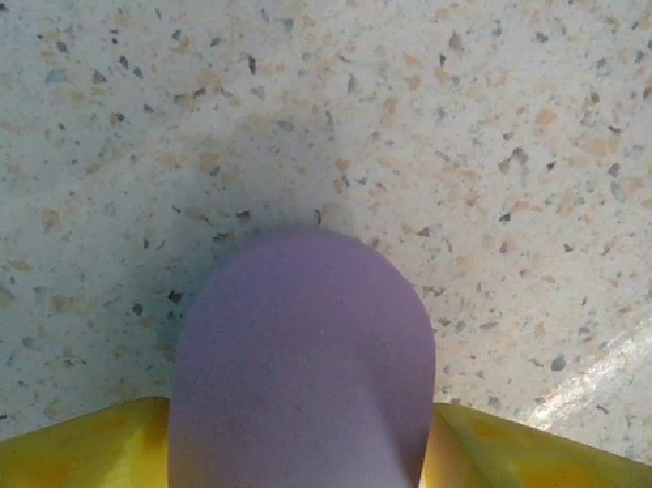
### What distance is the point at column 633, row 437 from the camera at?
113 mm

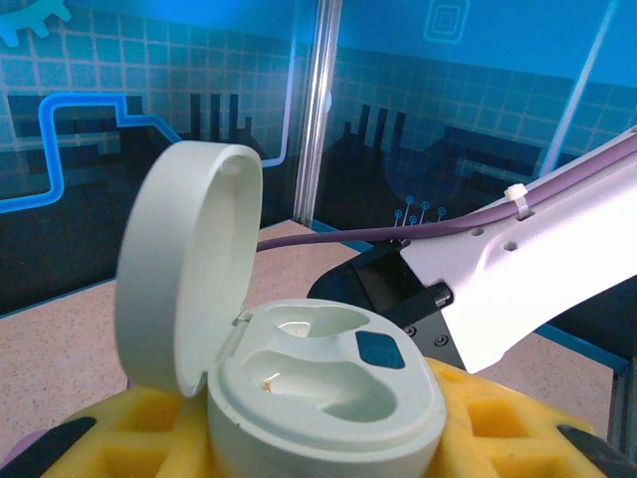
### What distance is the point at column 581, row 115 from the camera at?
605 mm

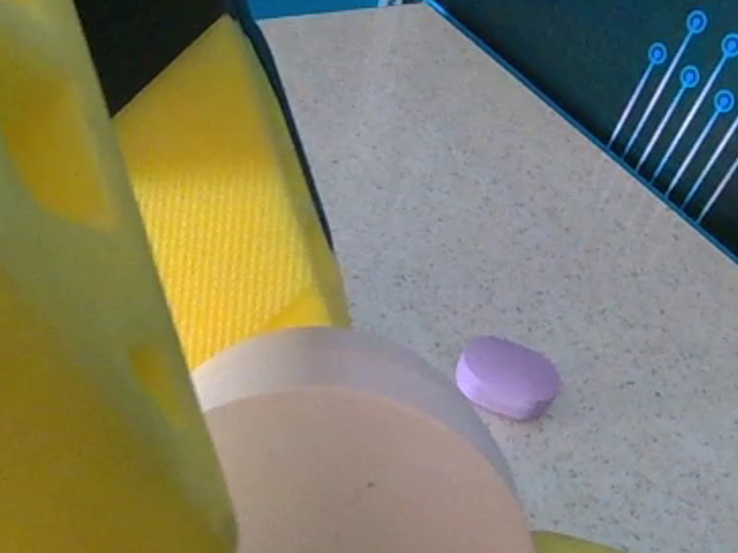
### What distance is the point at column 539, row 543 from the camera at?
84 mm

